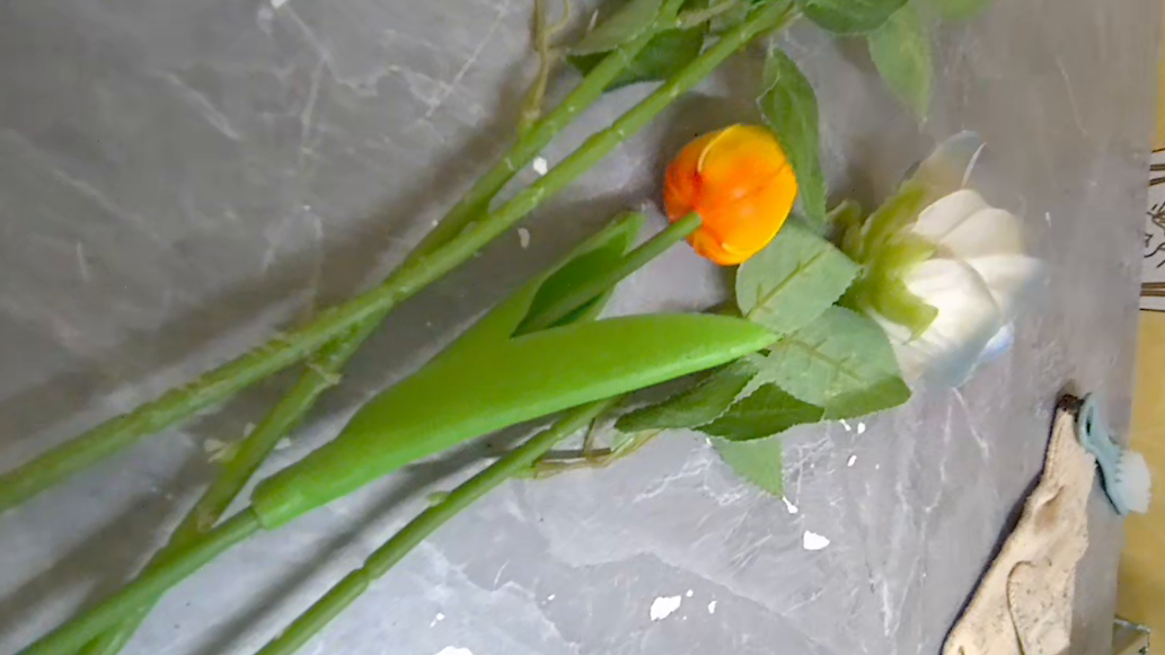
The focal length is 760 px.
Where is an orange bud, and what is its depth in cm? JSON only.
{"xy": [731, 178], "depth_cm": 21.0}
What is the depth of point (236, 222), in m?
0.149
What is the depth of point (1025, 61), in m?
0.393
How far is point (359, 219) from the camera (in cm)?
16.5
